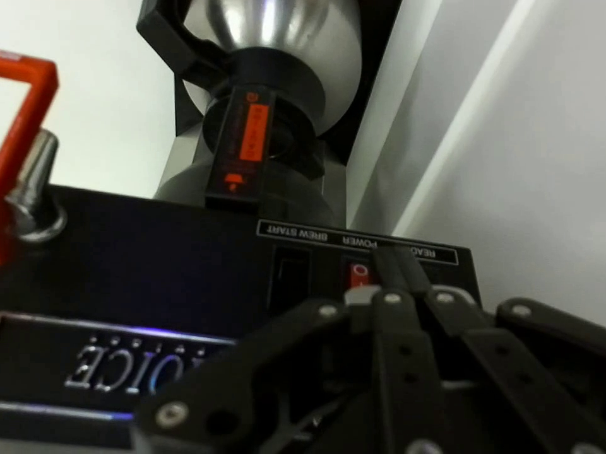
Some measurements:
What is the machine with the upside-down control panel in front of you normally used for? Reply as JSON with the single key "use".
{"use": "brewing coffee"}
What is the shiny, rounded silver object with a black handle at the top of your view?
A metal coffee pot
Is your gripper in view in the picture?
Yes, your black gripper is in view at the bottom right.
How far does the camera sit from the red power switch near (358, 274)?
19.6 centimeters
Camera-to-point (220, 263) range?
18.5 centimeters
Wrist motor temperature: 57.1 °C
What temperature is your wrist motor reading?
57.1 °C
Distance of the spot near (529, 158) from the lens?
30.5 centimeters
